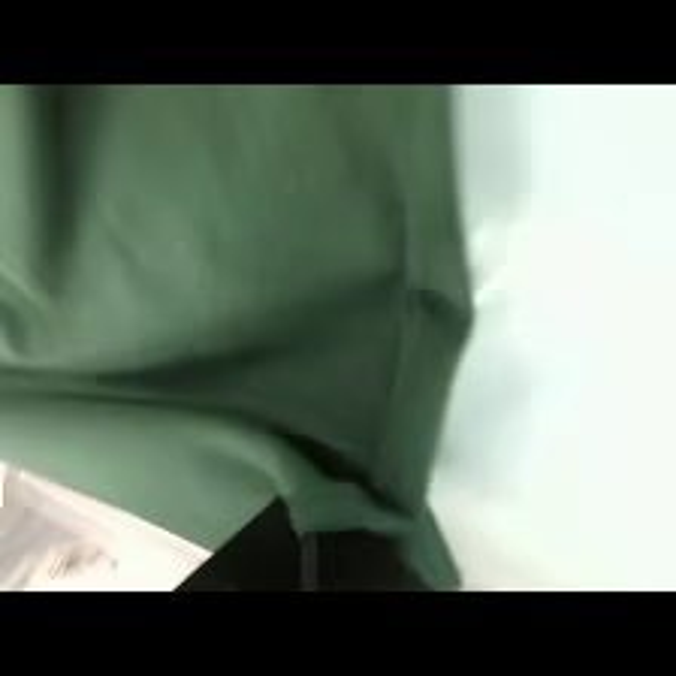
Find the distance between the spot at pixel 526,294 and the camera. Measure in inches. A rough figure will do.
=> 6 inches or so.
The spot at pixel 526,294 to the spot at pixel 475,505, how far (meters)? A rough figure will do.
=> I get 0.08 meters.
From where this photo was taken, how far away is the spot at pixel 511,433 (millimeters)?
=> It's about 185 millimeters away.
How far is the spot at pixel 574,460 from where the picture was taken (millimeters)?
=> Close to 181 millimeters.
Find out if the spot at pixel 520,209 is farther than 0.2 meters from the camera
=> No
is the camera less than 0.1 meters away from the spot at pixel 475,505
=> No
